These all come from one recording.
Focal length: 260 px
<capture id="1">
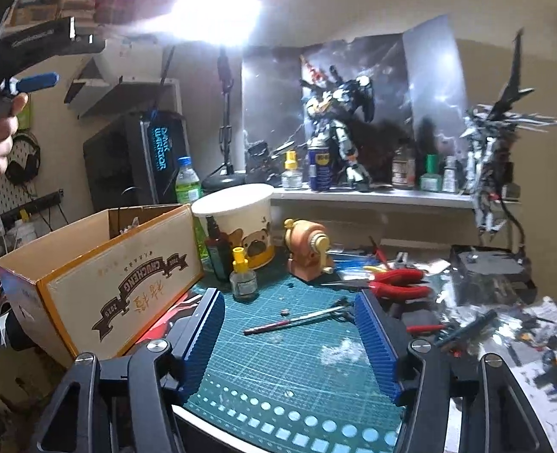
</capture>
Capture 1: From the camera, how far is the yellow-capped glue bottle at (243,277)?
That's 44.1 cm.
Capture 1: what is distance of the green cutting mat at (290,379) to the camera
Depth: 26.6 cm.
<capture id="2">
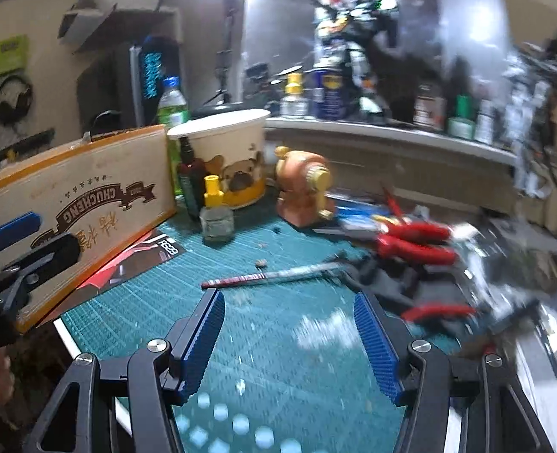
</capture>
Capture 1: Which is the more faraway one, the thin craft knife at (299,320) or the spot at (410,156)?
Looks like the spot at (410,156).
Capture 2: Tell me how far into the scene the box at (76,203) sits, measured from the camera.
Maybe 24.6 cm.
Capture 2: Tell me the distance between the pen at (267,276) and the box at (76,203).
It comes to 24.5 cm.
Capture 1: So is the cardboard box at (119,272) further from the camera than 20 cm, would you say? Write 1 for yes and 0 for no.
1
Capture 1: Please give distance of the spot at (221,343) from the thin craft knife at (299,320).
Somewhere around 11.6 cm.
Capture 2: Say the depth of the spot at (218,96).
The depth is 60.6 cm.
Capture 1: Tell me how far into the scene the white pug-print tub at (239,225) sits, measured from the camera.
The depth is 49.1 cm.
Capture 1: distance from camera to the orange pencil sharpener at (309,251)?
Close to 46.3 cm.
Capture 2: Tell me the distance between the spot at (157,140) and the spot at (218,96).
About 31.5 cm apart.
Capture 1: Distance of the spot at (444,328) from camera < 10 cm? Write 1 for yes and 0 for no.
0
